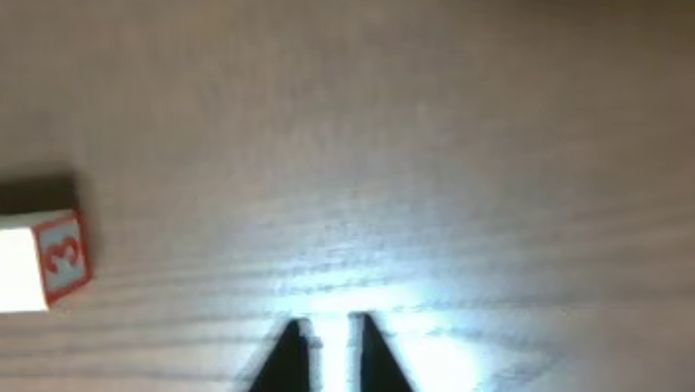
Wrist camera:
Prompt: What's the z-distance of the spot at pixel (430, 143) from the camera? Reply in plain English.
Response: Relative to the camera, the spot at pixel (430, 143) sits at a depth of 215 millimeters.

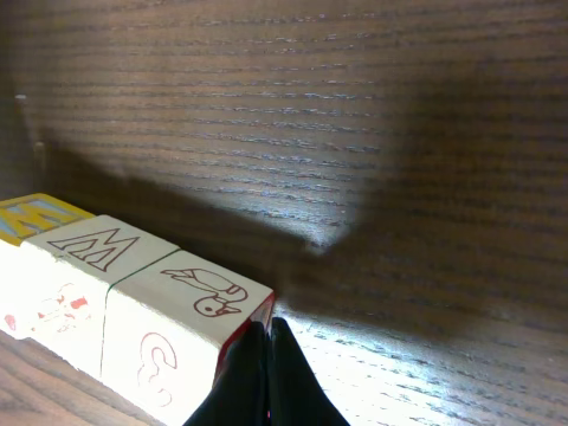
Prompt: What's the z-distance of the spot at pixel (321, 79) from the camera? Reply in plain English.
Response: Relative to the camera, the spot at pixel (321, 79) sits at a depth of 94 millimeters.

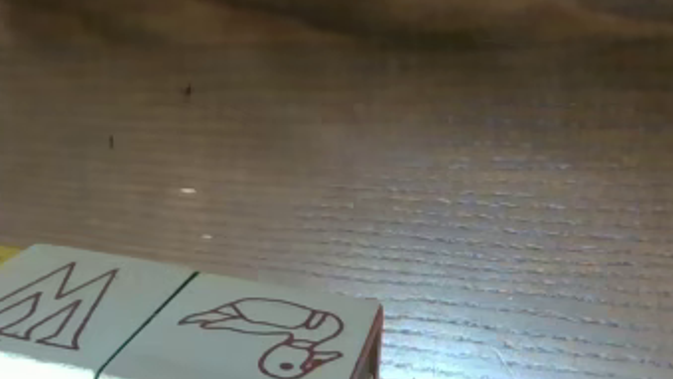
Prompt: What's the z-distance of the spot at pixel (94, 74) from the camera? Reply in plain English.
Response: Relative to the camera, the spot at pixel (94, 74) sits at a depth of 247 millimeters.

